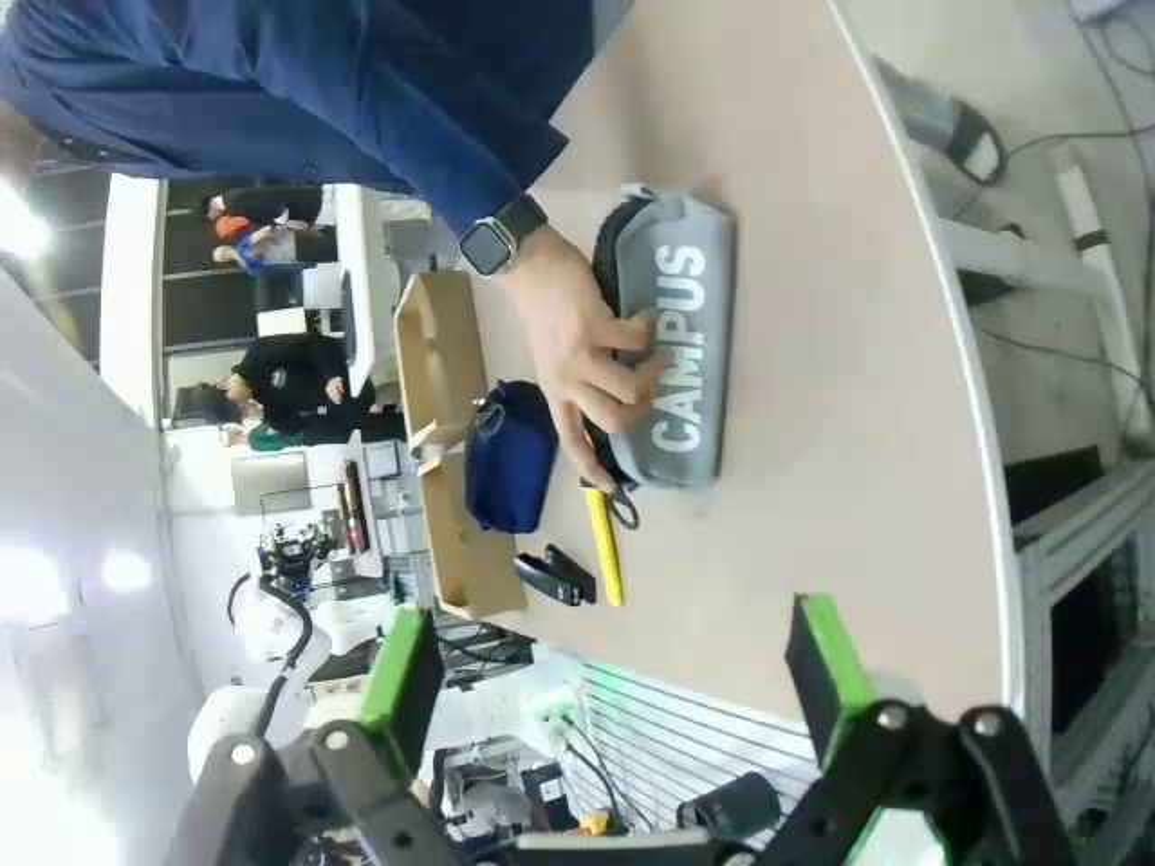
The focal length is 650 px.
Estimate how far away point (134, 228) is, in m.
4.66
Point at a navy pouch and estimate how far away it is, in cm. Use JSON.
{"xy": [509, 460], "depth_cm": 75.0}
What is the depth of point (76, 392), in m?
3.33
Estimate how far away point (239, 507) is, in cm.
538.1
